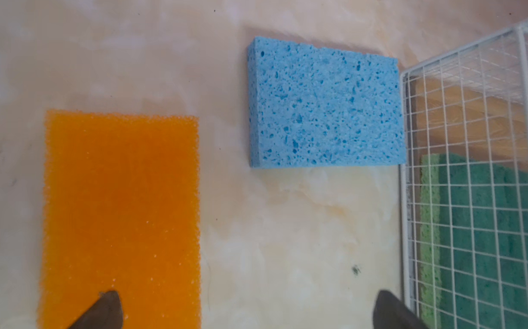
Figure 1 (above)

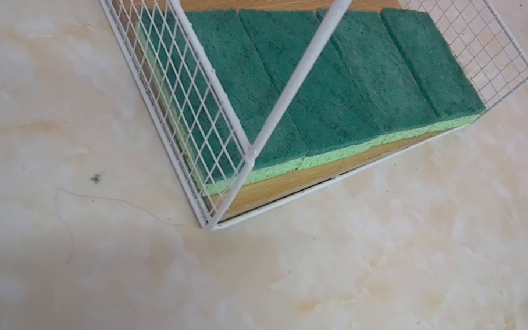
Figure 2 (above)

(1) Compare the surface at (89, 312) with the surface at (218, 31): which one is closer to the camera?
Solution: the surface at (89, 312)
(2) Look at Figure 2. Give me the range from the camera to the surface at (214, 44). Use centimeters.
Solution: 26.6 centimetres
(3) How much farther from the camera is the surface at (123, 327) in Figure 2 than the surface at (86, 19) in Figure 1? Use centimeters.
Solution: 5.5 centimetres
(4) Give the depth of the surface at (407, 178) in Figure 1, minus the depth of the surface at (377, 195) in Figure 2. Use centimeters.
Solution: -6.7 centimetres
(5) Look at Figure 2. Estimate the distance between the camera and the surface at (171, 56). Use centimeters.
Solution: 24.6 centimetres
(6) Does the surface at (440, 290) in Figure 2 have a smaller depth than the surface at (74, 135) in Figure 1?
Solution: nope
